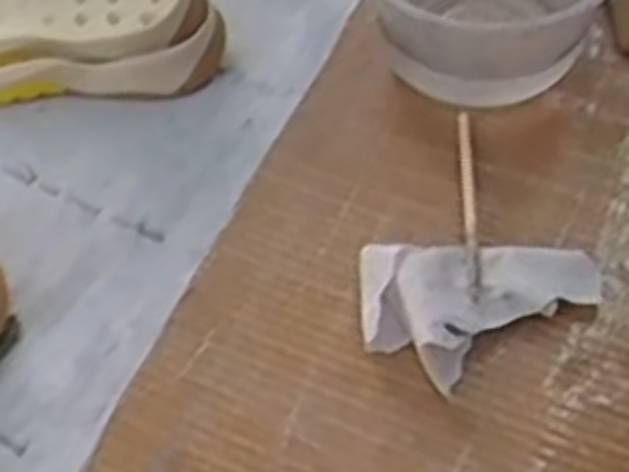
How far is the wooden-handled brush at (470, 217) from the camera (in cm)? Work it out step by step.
Edge pixels: (461, 111), (476, 301)
Physical span across the line of sight ≈ 9.2 cm
Span in pixels = √((476 − 461)² + (301 − 111)²) = 191 px
Focal length ≈ 1200 px
Depth = focal length × physical span / span in pixels = 1200 × 9.2 / 191 = 57.8 cm
